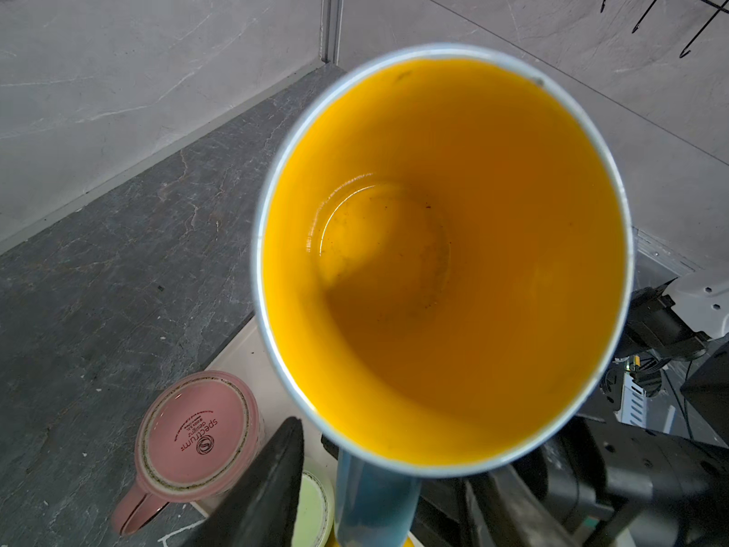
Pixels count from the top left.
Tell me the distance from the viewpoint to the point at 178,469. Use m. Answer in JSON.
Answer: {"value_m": 0.236}
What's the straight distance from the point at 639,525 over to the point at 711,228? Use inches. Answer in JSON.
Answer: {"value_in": 30.0}
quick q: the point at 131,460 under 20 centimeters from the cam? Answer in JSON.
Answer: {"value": false}
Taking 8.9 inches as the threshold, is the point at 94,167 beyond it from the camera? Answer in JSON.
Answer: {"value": true}
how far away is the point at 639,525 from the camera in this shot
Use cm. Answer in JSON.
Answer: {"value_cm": 10.3}
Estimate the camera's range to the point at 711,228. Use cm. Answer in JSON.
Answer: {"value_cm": 56.2}
